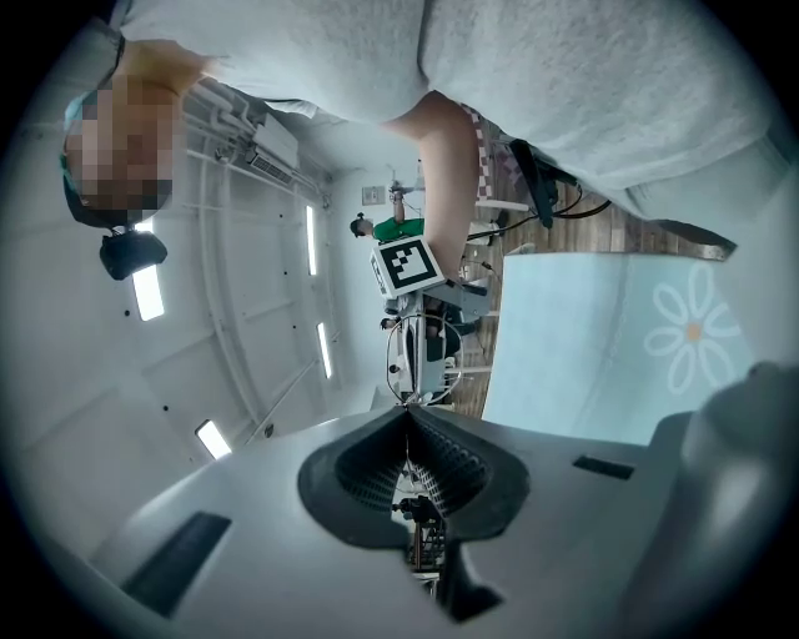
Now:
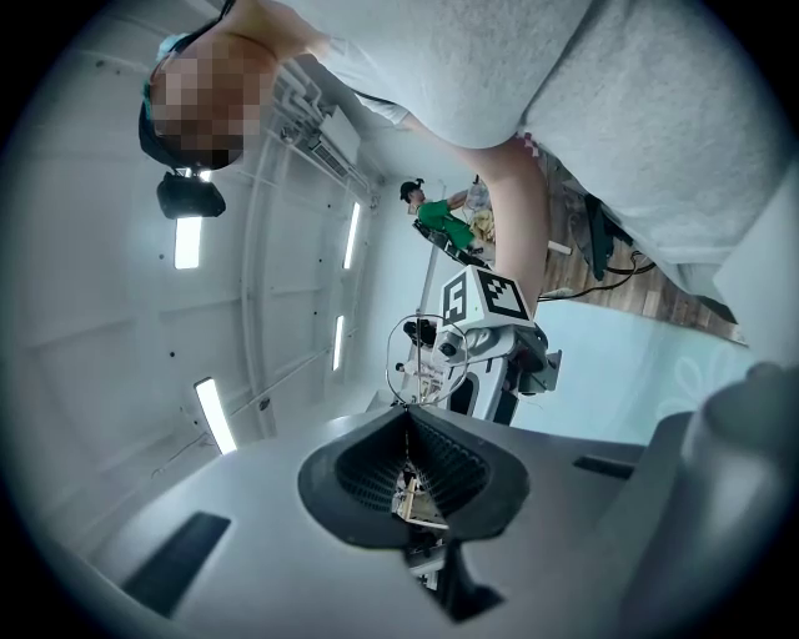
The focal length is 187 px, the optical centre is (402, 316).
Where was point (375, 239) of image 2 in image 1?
[335, 238]
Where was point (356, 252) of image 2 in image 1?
[319, 256]
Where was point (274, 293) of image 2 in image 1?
[247, 318]
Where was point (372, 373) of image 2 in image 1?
[367, 371]
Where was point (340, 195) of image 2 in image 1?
[289, 202]
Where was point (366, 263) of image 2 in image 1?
[332, 265]
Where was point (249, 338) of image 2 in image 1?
[235, 370]
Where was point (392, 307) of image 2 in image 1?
[369, 302]
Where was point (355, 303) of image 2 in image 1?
[331, 307]
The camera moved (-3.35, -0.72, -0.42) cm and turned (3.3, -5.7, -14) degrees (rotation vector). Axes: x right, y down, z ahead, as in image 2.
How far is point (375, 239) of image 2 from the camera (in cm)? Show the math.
Match in image 1: (335, 238)
Lens distortion: small
Corrected for the turn = (335, 238) rotated by (-3.3, 5.7, 14) degrees = (375, 241)
Parallax in y = 241 - 239 = 2 px, too small to triangulate
Estimated depth ≈ 471.3 cm
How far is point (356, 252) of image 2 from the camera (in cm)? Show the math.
Match in image 1: (319, 256)
Lens distortion: small
Corrected for the turn = (319, 256) rotated by (-3.3, 5.7, 14) degrees = (356, 254)
Parallax in y = 254 - 252 = 2 px, too small to triangulate
Estimated depth ≈ 450.2 cm
